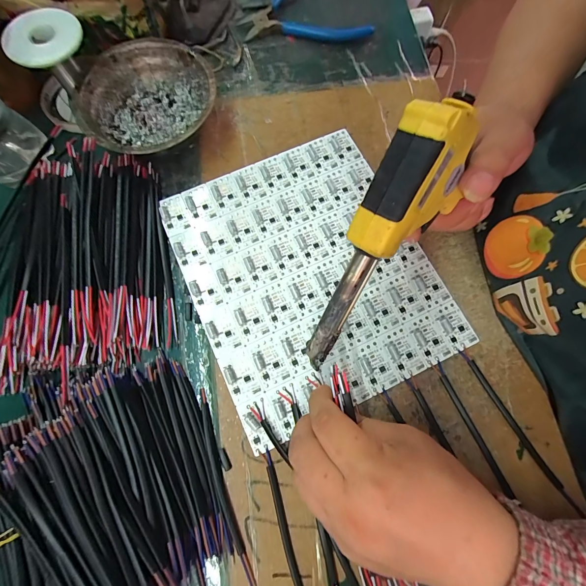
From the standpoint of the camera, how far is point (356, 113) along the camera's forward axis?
0.315 metres

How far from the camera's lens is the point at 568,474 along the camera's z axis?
0.721ft

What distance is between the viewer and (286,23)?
33.5 cm

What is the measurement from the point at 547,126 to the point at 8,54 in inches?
17.88

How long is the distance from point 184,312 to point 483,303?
0.259 metres

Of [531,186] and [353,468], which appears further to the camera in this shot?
[531,186]

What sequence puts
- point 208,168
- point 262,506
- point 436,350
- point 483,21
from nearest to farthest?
point 262,506 → point 436,350 → point 208,168 → point 483,21

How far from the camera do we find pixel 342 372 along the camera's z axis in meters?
0.243

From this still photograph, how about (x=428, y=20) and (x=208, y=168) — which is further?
(x=428, y=20)

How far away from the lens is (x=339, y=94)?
31.9 centimetres

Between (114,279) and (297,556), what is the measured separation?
0.250 metres

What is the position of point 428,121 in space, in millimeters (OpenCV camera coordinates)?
(67, -85, 148)

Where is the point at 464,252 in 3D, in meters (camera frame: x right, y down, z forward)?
(0.156, -0.037, 0.271)

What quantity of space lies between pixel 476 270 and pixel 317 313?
148mm

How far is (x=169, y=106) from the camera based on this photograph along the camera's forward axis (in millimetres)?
310

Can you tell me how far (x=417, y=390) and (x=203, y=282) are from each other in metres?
0.201

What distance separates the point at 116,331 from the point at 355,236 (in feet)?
0.649

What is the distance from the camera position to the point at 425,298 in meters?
0.259

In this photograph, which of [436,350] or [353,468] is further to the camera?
[436,350]

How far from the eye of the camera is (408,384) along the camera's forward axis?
240 mm

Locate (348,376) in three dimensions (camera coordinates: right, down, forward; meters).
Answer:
(0.045, 0.068, 0.242)

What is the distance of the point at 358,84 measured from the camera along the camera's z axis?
32.4cm

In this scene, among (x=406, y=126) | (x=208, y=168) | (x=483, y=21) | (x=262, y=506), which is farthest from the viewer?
(x=483, y=21)
